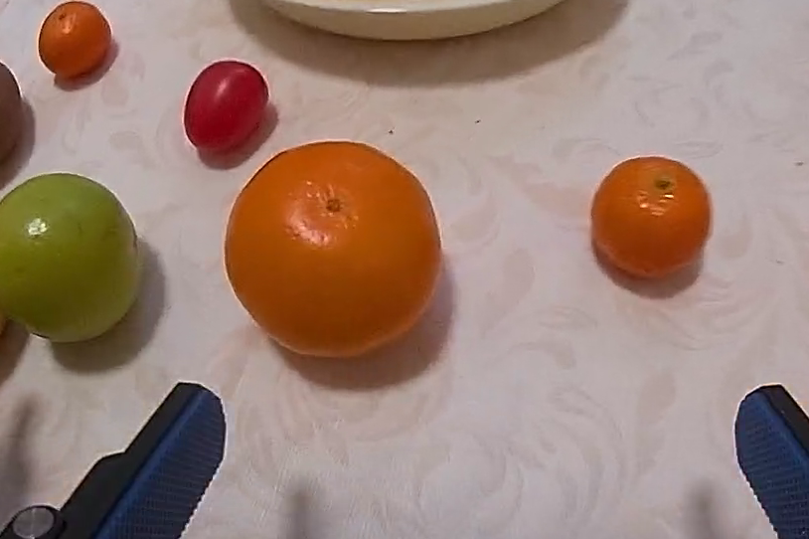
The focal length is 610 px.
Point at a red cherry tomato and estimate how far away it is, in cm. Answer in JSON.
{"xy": [226, 105], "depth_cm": 19.7}
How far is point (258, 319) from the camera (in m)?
0.15
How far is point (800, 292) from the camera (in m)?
0.19
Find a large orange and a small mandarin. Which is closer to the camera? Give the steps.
Large orange: pixel (333, 247), depth ≈ 14.2 cm
Small mandarin: pixel (652, 216), depth ≈ 16.9 cm
Compare the depths: 14.2 < 16.9
Closer to the camera: large orange
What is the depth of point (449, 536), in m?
0.15
